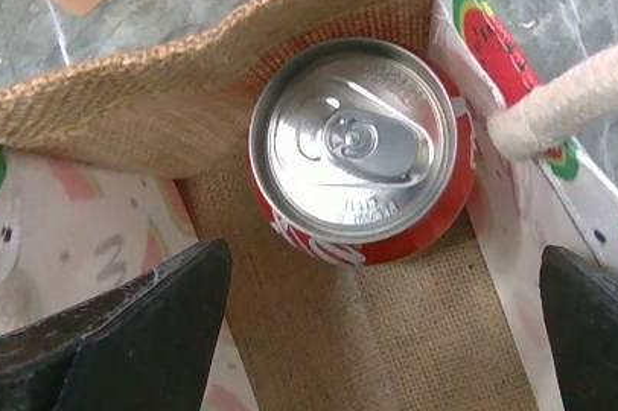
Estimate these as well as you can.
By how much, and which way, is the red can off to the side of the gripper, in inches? left: 0.3
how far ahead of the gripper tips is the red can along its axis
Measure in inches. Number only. 0.8
